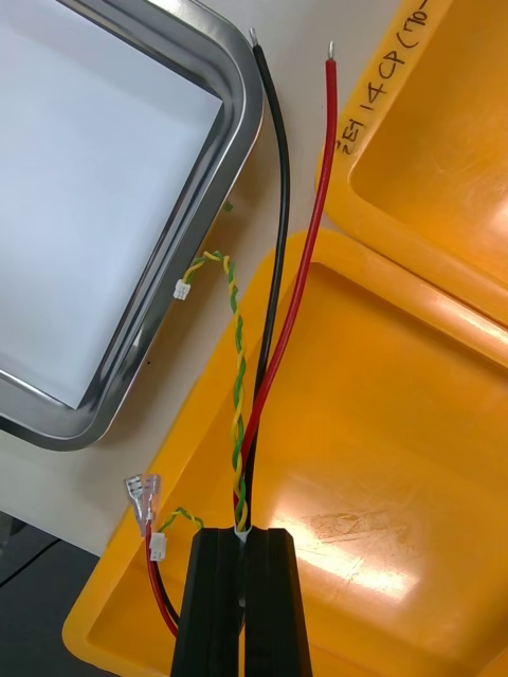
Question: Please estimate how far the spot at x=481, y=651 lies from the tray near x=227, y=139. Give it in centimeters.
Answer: 42.4

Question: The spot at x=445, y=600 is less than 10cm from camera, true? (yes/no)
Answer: No.

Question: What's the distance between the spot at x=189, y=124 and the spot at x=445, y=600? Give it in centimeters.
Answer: 38.0

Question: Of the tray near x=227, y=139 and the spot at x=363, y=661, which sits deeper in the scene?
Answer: spot at x=363, y=661

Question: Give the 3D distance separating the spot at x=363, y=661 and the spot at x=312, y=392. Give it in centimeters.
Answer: 25.1

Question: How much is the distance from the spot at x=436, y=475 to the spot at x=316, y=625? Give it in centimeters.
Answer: 16.4

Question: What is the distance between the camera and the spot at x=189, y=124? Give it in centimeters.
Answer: 22.5

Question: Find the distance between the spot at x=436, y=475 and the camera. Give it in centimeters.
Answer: 28.5

